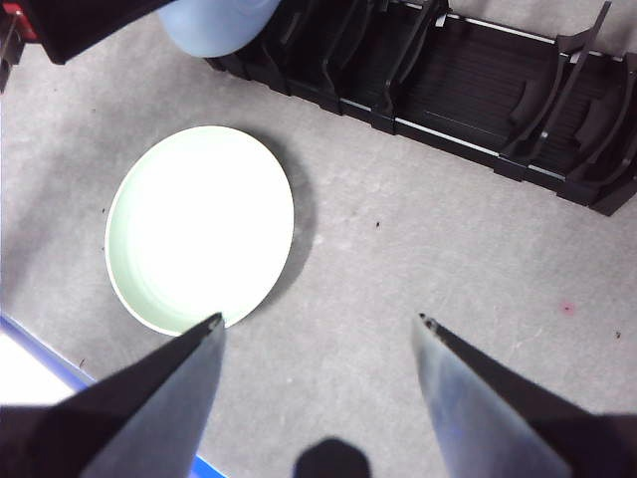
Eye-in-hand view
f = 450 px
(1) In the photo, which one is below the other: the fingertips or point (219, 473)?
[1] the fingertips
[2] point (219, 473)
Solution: 2
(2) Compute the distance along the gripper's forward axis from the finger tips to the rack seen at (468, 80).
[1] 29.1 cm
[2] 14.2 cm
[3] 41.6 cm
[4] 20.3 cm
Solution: 1
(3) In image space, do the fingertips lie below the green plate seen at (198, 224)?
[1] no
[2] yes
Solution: 2
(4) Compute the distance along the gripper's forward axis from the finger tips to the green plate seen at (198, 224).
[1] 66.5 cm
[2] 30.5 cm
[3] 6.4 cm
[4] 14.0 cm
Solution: 2
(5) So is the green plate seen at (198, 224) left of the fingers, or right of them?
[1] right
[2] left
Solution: 2
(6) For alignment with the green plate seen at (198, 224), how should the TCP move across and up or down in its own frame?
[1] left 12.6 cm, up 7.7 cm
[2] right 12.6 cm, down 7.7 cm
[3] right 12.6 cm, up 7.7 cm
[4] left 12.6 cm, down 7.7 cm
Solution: 4
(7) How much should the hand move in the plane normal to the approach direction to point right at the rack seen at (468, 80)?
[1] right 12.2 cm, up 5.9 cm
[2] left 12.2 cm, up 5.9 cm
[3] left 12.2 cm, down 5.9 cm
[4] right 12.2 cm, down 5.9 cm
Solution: 1
